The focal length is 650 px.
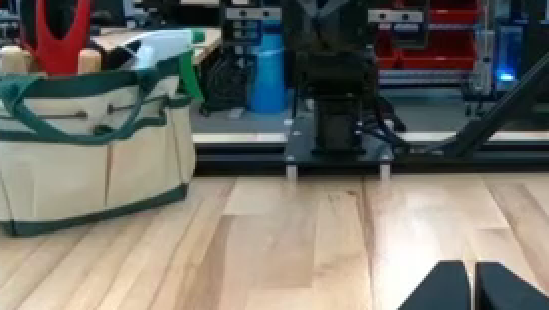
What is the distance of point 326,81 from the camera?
73.5cm

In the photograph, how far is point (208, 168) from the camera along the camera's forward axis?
79.2 centimetres

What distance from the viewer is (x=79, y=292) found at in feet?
1.72

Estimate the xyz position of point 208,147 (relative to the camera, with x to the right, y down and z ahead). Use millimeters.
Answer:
(-75, -8, 823)

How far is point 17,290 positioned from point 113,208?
14.0 cm

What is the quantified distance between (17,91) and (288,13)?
22.5 cm

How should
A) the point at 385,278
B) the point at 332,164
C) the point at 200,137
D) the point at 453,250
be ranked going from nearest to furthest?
1. the point at 385,278
2. the point at 453,250
3. the point at 332,164
4. the point at 200,137

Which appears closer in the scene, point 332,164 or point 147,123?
point 147,123

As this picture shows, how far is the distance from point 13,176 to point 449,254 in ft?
1.24

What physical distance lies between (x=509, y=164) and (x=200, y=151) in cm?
37.2

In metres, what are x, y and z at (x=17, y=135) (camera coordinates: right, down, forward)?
(-0.206, -0.015, 0.592)

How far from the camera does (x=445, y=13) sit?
13.955 feet

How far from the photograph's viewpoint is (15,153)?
60.0 cm

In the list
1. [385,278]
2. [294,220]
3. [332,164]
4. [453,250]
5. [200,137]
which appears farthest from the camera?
[200,137]

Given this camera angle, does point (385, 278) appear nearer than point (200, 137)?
Yes

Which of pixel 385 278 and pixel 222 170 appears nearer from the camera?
pixel 385 278

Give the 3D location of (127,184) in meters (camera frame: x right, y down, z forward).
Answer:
(-0.133, 0.028, 0.655)

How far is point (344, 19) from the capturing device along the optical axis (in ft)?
1.82

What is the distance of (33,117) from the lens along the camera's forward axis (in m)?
0.58

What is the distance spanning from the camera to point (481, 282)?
0.09m

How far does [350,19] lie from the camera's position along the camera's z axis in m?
0.56

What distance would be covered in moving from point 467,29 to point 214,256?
402.6cm

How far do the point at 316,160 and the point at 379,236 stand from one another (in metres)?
0.18
